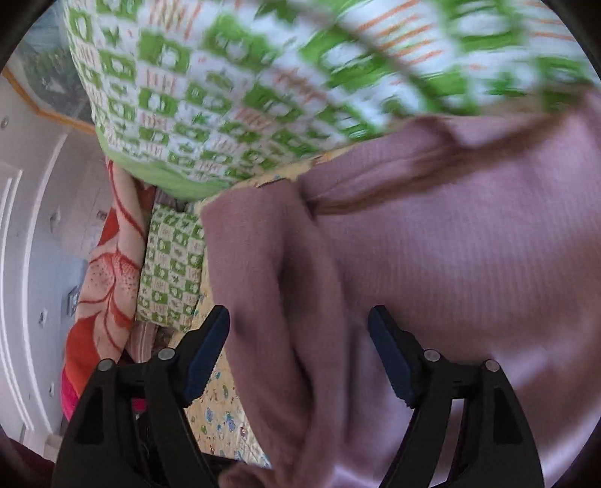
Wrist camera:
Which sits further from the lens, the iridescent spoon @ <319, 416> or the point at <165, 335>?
Not in the image.
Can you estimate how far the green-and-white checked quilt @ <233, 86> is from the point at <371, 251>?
Roughly 5.6 inches.
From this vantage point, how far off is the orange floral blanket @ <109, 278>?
Roughly 21.0 inches.
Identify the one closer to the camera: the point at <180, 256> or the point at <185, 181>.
The point at <185, 181>.
